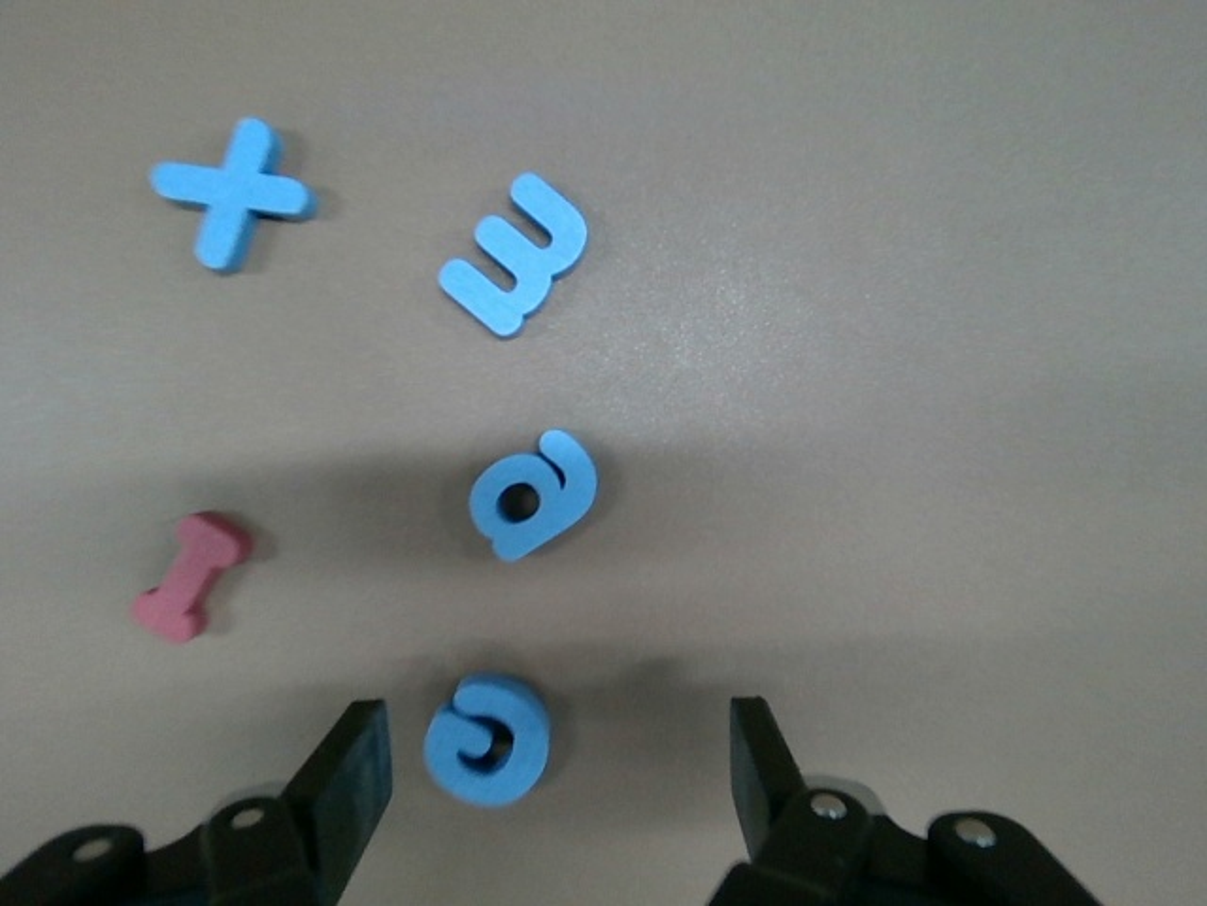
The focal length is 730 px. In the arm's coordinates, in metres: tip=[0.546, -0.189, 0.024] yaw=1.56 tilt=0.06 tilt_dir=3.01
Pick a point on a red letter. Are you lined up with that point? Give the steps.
Red letter: pixel (189, 576)
Where the gripper would land: (565, 674)
Offset right in the picture: about -0.095 m
Offset up in the picture: about 0.029 m
Picture right, in the arm's axes = (cos(yaw), sin(yaw)) = (cos(1.56), sin(1.56)) = (0.011, 1.000)
Picture up, in the arm's axes = (-sin(yaw), cos(yaw)) = (-1.000, 0.011)
Move = offset right * picture right + offset up * picture up = -0.095 * (0.011, 1.000) + 0.029 * (-1.000, 0.011) = (-0.030, -0.095) m
Goal = tip + move = (0.546, -0.189) + (-0.030, -0.095) = (0.516, -0.284) m
Distance to move = sqrt((-0.030)^2 + (-0.095)^2) = 0.100 m
Lined up (within 0.02 m)? 0.100 >= 0.02, so no
